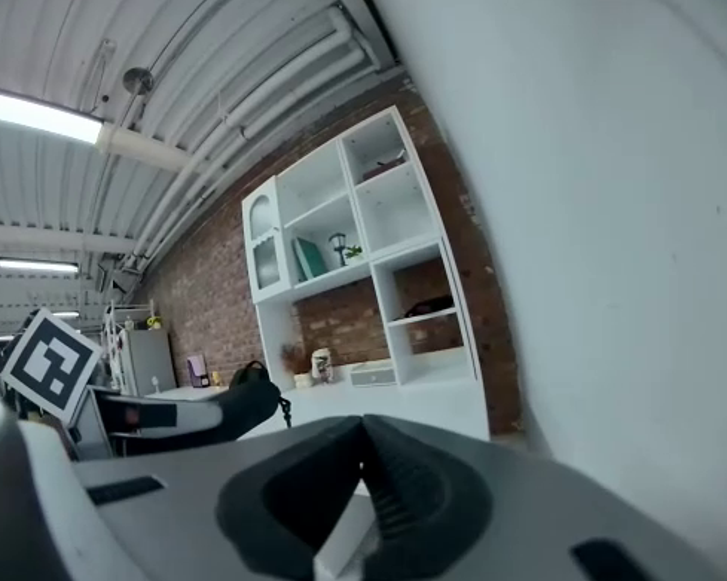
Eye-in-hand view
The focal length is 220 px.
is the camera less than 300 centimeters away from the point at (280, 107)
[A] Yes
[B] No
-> [A] Yes
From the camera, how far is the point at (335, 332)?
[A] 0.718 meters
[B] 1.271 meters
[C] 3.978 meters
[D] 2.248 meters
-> [B] 1.271 meters
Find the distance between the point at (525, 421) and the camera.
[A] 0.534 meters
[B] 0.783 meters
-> [B] 0.783 meters
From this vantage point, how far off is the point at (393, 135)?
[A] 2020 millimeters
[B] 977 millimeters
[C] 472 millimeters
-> [B] 977 millimeters
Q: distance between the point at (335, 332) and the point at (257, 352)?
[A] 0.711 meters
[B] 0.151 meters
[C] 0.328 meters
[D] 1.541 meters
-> [A] 0.711 meters
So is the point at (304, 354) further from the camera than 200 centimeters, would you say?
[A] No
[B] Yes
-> [A] No
